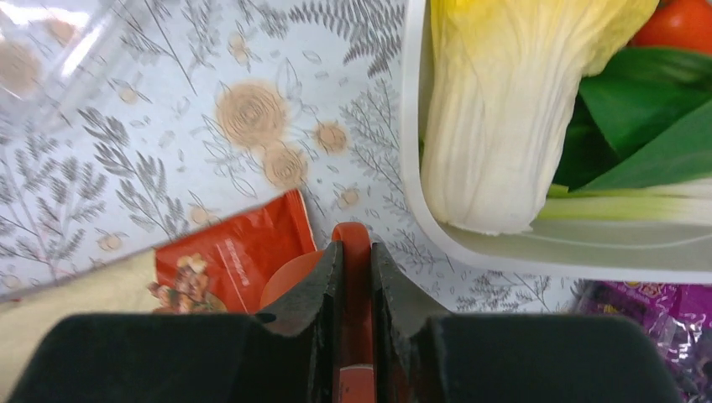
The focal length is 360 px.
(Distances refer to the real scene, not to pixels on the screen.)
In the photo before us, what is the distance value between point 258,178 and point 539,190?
17.7 cm

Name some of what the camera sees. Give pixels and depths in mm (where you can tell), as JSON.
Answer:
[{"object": "orange-red mug", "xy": [290, 281]}, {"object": "pale cabbage", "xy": [512, 109], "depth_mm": 178}]

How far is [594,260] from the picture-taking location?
22.6cm

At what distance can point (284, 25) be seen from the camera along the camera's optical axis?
237mm

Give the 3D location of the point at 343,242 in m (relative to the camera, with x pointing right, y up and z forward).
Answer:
(-0.006, -0.014, 0.142)

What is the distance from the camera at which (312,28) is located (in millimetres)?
241

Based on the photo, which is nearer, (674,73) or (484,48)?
(484,48)

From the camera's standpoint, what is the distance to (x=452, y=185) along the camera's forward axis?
0.633 feet

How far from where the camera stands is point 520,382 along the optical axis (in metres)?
0.030

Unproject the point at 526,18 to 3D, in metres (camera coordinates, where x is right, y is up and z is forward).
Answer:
(0.081, 0.091, 0.175)

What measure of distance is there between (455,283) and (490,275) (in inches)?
1.22

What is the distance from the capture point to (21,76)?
0.219m

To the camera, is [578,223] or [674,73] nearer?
[674,73]

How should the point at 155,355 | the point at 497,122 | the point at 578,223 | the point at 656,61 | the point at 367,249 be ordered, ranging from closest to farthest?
the point at 155,355 → the point at 367,249 → the point at 497,122 → the point at 656,61 → the point at 578,223

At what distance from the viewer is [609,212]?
0.275 metres

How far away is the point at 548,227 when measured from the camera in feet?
0.862

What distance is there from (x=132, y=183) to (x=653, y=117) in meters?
0.325

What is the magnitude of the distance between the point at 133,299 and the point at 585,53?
295mm
